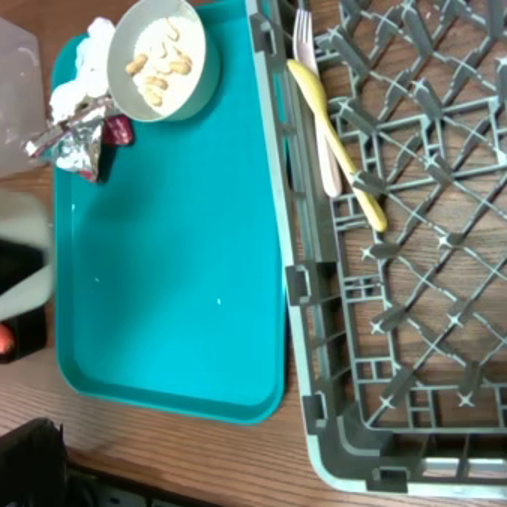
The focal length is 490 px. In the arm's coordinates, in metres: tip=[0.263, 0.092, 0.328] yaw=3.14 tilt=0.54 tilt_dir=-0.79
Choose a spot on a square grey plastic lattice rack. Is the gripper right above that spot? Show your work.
Square grey plastic lattice rack: at (467, 315)
Going straight down, the gripper lands at: (452, 292)
Offset right in the image ≈ 0.012 m
Offset up in the image ≈ -0.019 m
Image right, in the arm's axes = (cos(yaw), sin(yaw)) = (cos(3.14), sin(3.14)) = (-1.000, 0.002)
Image up, in the arm's axes = (-sin(yaw), cos(yaw)) = (-0.002, -1.000)
Move = offset right * image right + offset up * image up = 0.012 * (-1.000, 0.002) + (-0.019) * (-0.002, -1.000) = (-0.012, 0.019) m
Target = tip + move = (0.263, 0.092) + (-0.012, 0.019) = (0.251, 0.111) m
Distance to move = sqrt((-0.012)^2 + 0.019^2) = 0.022 m
Lined up (within 0.02 m)? 0.022 >= 0.02, so no
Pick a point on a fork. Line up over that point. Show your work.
Fork: at (303, 45)
Going straight down, the gripper lands at: (452, 292)
Offset right in the image ≈ -0.120 m
Offset up in the image ≈ 0.205 m
Image right, in the arm's axes = (cos(yaw), sin(yaw)) = (cos(3.14), sin(3.14)) = (-1.000, 0.002)
Image up, in the arm's axes = (-sin(yaw), cos(yaw)) = (-0.002, -1.000)
Move = offset right * image right + offset up * image up = -0.120 * (-1.000, 0.002) + 0.205 * (-0.002, -1.000) = (0.120, -0.205) m
Target = tip + move = (0.263, 0.092) + (0.120, -0.205) = (0.383, -0.113) m
Distance to move = sqrt(0.120^2 + (-0.205)^2) = 0.238 m
Lined up before the move (within 0.02 m)? 0.238 >= 0.02, so no
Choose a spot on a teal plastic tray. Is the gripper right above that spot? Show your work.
Teal plastic tray: at (170, 294)
Going straight down, the gripper lands at: (452, 292)
Offset right in the image ≈ -0.289 m
Offset up in the image ≈ -0.016 m
Image right, in the arm's axes = (cos(yaw), sin(yaw)) = (cos(3.14), sin(3.14)) = (-1.000, 0.002)
Image up, in the arm's axes = (-sin(yaw), cos(yaw)) = (-0.002, -1.000)
Move = offset right * image right + offset up * image up = -0.289 * (-1.000, 0.002) + (-0.016) * (-0.002, -1.000) = (0.289, 0.015) m
Target = tip + move = (0.263, 0.092) + (0.289, 0.015) = (0.552, 0.107) m
Distance to move = sqrt(0.289^2 + 0.015^2) = 0.289 m
Lined up (within 0.02 m)? 0.289 >= 0.02, so no
